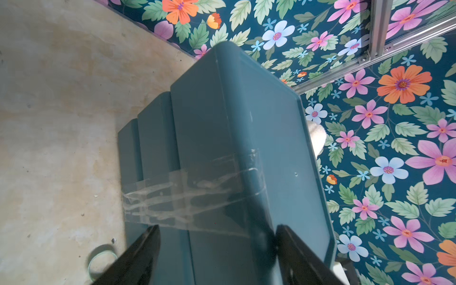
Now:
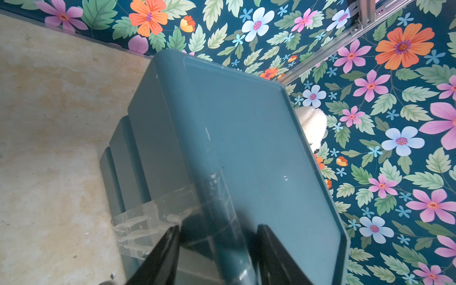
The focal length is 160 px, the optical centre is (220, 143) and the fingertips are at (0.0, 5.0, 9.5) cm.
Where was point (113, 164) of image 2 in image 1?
[138, 135]
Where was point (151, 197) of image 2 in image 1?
[180, 166]
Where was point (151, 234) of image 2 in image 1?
[173, 200]
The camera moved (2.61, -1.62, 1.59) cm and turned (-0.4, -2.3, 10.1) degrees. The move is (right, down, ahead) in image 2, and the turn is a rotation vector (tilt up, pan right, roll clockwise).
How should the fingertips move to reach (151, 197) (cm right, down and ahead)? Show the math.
Match in image 1: (180, 166)
Lens distortion: small
With the camera's turn undone = (180, 166) rotated by (0.4, 2.3, -10.1) degrees = (191, 171)
Parallax in x = 191 - 151 = 40 px
Pixels from centre = 191 - 220 = -29 px
Depth = (focal length * move right - pixels from centre * move ahead) / parallax = (160 * 2.61 - (-29) * 1.59) / 40 = (417.6 - (-46.11)) / 40 = 463.71 / 40 = 11.6 cm
Right of the camera: about -5.0 cm
Down from the camera: about 3.6 cm
From the fingertips = (right, down, depth) - fingertips = (-5.0, 3.6, 11.6) - (0.0, 5.0, 9.5) = (-5.0, -1.4, 2.1) cm
Between the fingers? no
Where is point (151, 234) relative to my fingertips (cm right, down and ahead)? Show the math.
Match in image 1: (173, 200)
Lens distortion: small
With the camera's turn undone = (173, 200) rotated by (0.4, 2.3, -10.1) degrees = (190, 205)
Parallax in x = 190 - 151 = 39 px
Pixels from centre = 190 - 220 = -30 px
Depth = (focal length * move right - pixels from centre * move ahead) / parallax = (160 * 2.61 - (-30) * 1.59) / 39 = (417.6 - (-47.7)) / 39 = 465.3 / 39 = 11.9 cm
Right of the camera: about -5.2 cm
Down from the camera: about 6.3 cm
From the fingertips = (right, down, depth) - fingertips = (-5.2, 6.3, 11.9) - (0.0, 5.0, 9.5) = (-5.2, 1.3, 2.4) cm
Between the fingers? no
